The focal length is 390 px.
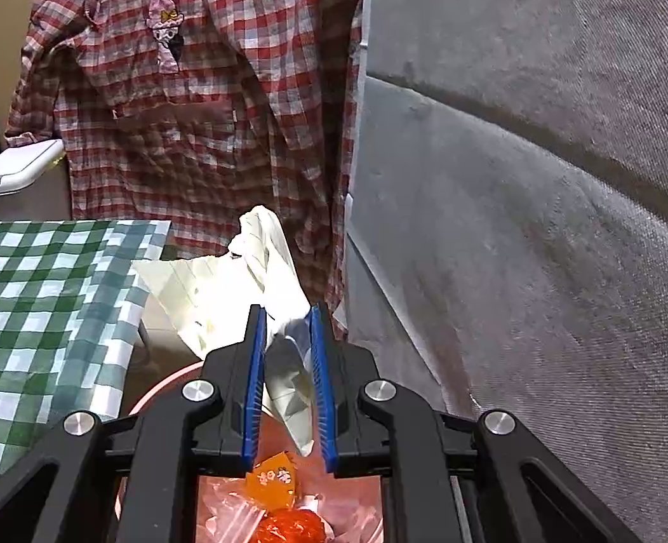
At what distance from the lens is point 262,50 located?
17.38 inches

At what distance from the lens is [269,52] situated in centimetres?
44.2

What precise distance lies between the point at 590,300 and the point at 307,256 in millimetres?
544

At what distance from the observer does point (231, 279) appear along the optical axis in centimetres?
14.3

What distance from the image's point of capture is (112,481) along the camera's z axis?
0.200 ft

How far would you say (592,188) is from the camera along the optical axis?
124 millimetres

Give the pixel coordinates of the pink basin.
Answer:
[155, 390]

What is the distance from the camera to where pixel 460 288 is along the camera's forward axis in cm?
24.0

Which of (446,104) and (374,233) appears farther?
(374,233)

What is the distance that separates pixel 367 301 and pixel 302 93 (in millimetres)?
257

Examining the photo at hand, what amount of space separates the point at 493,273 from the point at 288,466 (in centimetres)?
36.9

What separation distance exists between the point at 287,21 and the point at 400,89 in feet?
0.73

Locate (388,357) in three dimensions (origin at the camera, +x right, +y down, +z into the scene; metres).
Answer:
(0.054, 0.085, 0.374)

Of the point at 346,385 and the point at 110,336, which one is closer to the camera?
the point at 346,385

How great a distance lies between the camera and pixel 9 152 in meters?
0.63

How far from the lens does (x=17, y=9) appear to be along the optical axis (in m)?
0.49

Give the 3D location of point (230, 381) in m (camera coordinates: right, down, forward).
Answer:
(-0.023, 0.025, 0.084)

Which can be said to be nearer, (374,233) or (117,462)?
(117,462)
